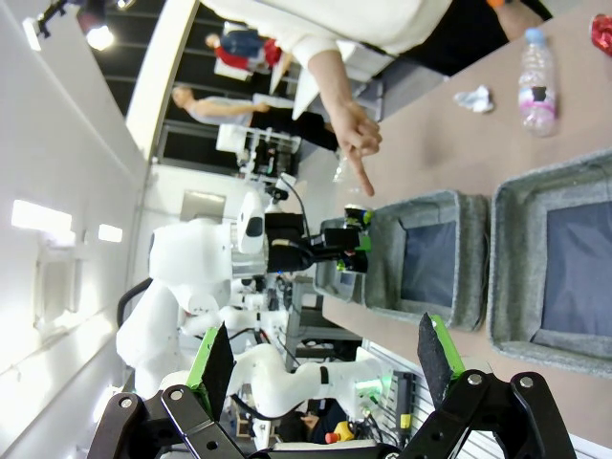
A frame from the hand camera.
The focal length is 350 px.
Prompt: Which has the lower depth value, point (235, 187) or point (495, 179)?
Response: point (495, 179)

Prompt: Which has the lower depth value, point (163, 28) or point (532, 419)?
Response: point (532, 419)

Prompt: Which has the lower depth value, point (243, 147) or point (149, 157)?
Response: point (243, 147)

Prompt: Please report the distance between the lens and point (118, 378). A rough figure will do.
Response: ~434 centimeters

Prompt: Distance from point (118, 378) to point (243, 147)? A rough figure will do.
Response: ~377 centimeters

